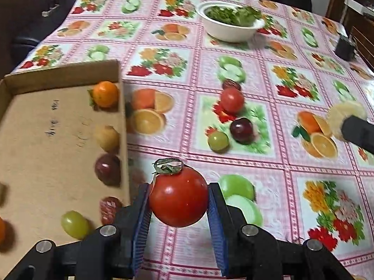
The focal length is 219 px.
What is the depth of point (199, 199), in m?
0.103
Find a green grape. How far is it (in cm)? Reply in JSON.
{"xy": [218, 141], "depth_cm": 23.8}
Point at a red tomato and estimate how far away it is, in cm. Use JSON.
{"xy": [177, 197], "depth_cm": 10.0}
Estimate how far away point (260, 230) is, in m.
0.076
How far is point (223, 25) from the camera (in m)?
0.369
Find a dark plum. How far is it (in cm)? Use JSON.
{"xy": [242, 130], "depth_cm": 24.4}
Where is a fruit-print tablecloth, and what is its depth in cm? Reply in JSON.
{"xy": [313, 219], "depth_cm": 18.7}
